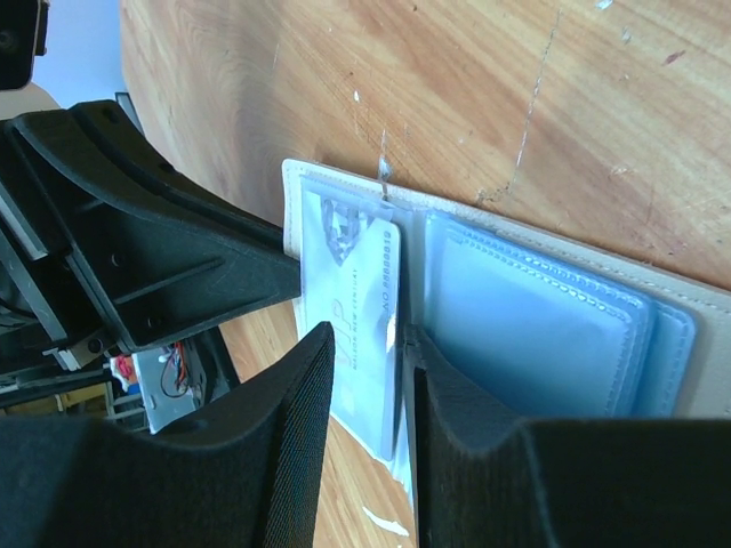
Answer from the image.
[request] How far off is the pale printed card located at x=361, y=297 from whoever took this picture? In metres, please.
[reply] About 0.164 metres.
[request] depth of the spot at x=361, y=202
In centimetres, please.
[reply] About 15.7 centimetres.
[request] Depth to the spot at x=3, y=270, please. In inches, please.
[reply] About 8.4 inches.
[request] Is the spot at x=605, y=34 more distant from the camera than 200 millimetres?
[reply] No.
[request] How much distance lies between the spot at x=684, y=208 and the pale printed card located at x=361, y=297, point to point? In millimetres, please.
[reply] About 102 millimetres.
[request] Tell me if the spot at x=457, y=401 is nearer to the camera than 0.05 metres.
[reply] No.
